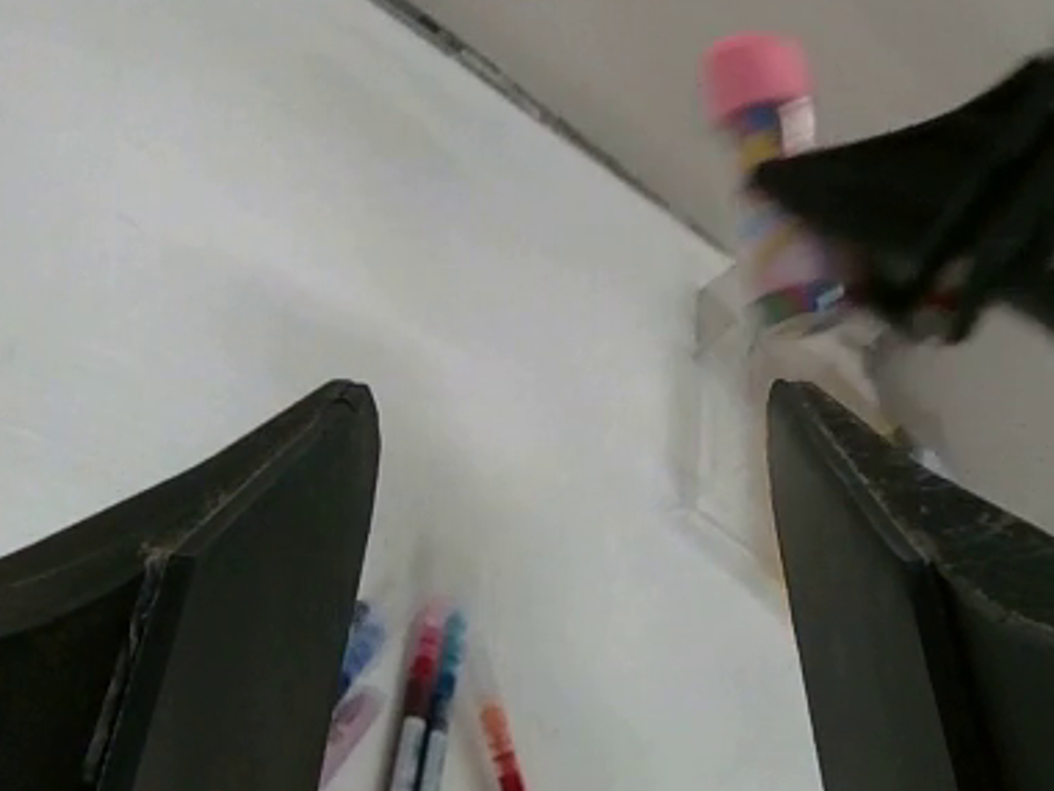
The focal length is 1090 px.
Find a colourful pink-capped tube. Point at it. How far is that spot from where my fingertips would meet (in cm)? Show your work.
Where the fingertips would meet: at (567, 402), depth ≈ 14.9 cm
Colourful pink-capped tube: at (753, 73), depth ≈ 44.6 cm
Ahead = object depth - fingertip depth = 44.6 - 14.9 = 29.7 cm
Right of the fingertips ≈ 6.5 cm
Down from the fingertips ≈ -10.3 cm
Distance = √(ahead² + right² + down²) = √(29.7² + 6.5² + (-10.3)²) = 32.1 cm
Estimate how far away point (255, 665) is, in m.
0.098
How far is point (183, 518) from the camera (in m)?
0.093
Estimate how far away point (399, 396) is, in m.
0.509
